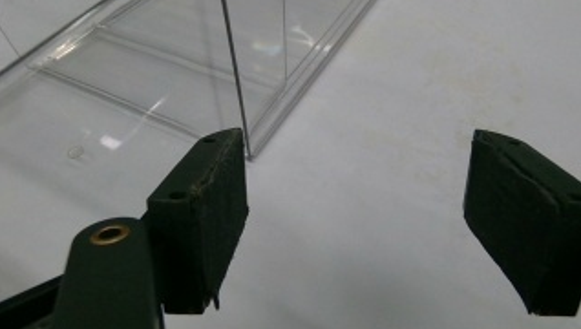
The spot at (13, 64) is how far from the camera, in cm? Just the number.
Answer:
24.5
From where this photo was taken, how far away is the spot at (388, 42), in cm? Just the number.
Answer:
25.2
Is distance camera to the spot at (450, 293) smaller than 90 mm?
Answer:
no
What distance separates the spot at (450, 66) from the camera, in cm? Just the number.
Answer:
23.7
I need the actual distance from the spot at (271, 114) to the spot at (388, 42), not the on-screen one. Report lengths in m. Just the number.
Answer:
0.099
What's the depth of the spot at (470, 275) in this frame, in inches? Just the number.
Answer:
6.2
